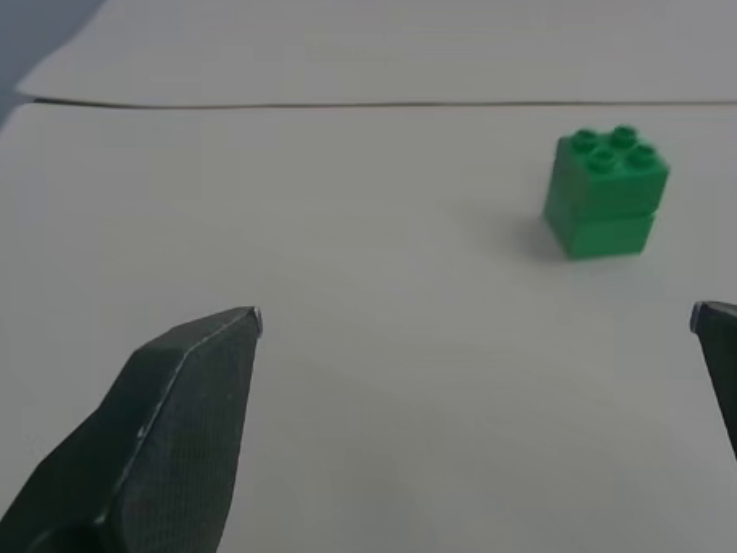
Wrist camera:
Work out how far point column 186, row 350 is from the camera's viewpoint. (in cm) -> Roughly 7.5 centimetres.
Depth estimate for point column 70, row 452, please. (in cm) -> 6.3 centimetres or so.
Tell me how far into the scene point column 586, row 213 sits, measured from the camera. (in cm) -> Roughly 21.7 centimetres.
Find the depth of point column 200, row 505. (in cm) -> Close to 7.4 centimetres.
What's the distance from my viewpoint to point column 202, row 373? (in cm) -> I'd say 7.7 centimetres.
Estimate the distance from the camera to point column 136, row 426. (in cm) -> Around 6.4 centimetres.
Is point column 129, row 429 nearer than 3.2 centimetres to the camera or not? Write 1 for yes and 0 for no. -> 0
